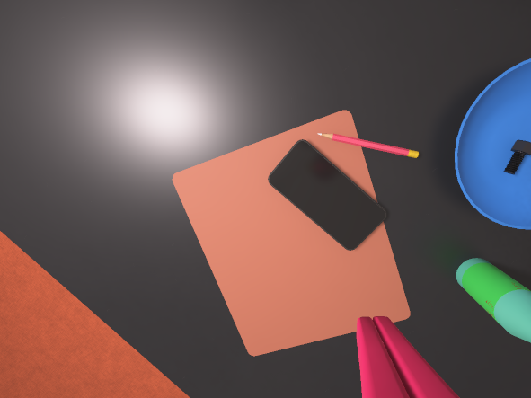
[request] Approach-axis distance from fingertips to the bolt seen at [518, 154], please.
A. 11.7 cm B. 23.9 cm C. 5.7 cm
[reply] B. 23.9 cm
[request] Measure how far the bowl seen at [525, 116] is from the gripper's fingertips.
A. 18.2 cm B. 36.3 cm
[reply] B. 36.3 cm
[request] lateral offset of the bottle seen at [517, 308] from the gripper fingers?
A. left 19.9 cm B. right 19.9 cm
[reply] B. right 19.9 cm
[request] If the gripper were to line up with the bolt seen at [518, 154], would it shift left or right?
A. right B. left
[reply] A. right
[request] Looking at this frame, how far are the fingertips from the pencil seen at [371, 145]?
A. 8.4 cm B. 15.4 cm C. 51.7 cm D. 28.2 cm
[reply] D. 28.2 cm
